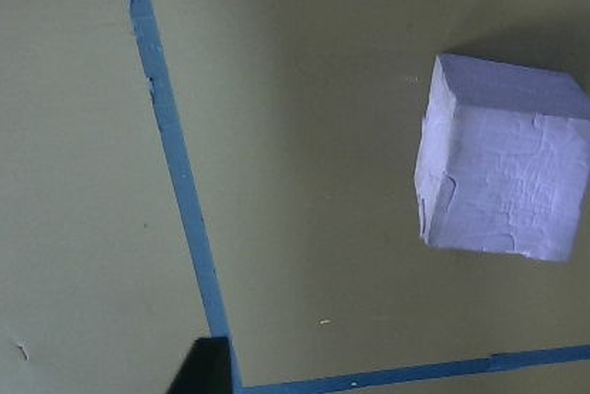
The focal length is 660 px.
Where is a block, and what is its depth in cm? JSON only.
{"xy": [512, 142], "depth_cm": 24.2}
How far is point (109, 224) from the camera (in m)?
0.316
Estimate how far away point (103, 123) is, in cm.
29.8
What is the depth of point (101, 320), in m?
0.335
